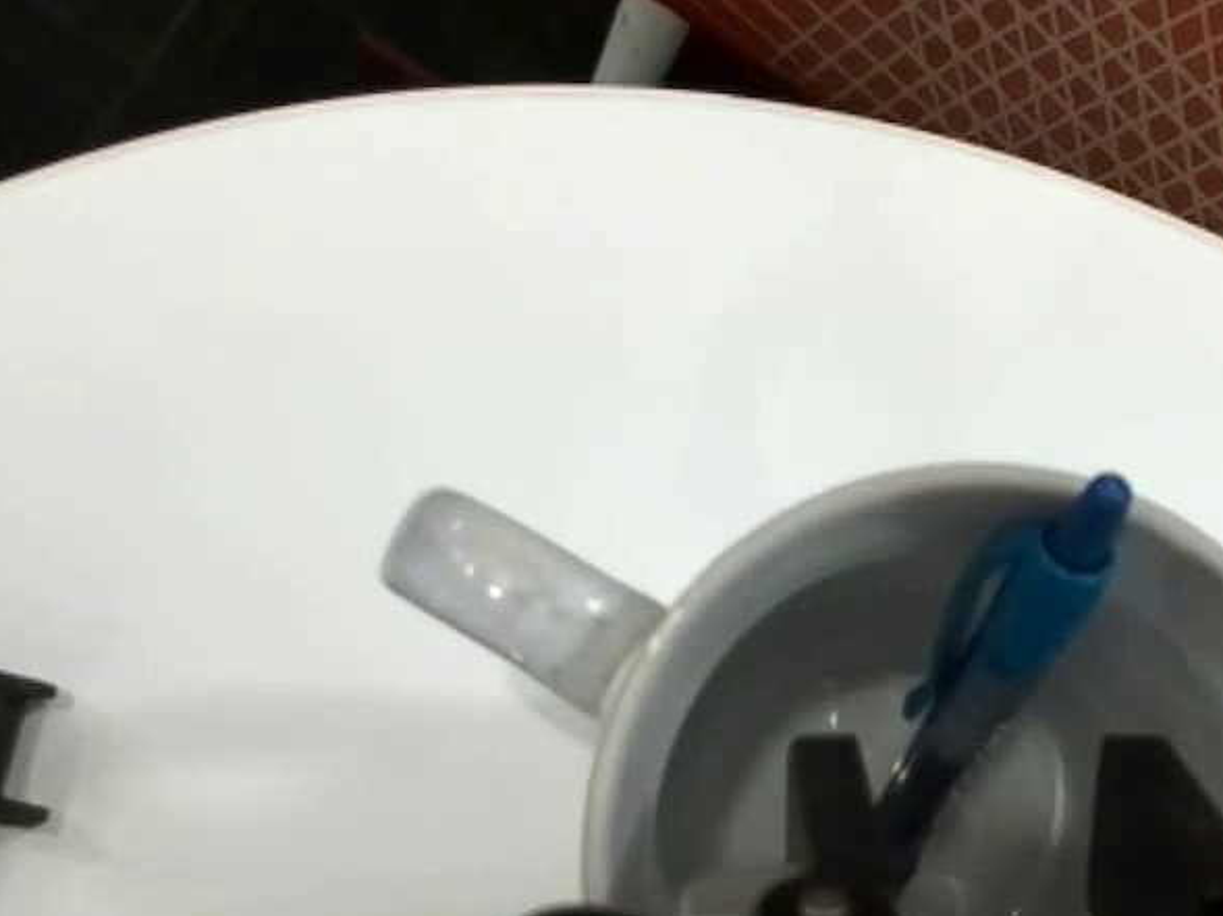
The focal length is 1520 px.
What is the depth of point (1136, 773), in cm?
15.6
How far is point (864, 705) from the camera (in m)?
0.205
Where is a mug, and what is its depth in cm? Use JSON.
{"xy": [731, 669], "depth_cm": 18.3}
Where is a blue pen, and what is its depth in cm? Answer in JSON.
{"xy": [1045, 561], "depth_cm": 16.0}
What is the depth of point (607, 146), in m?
0.294
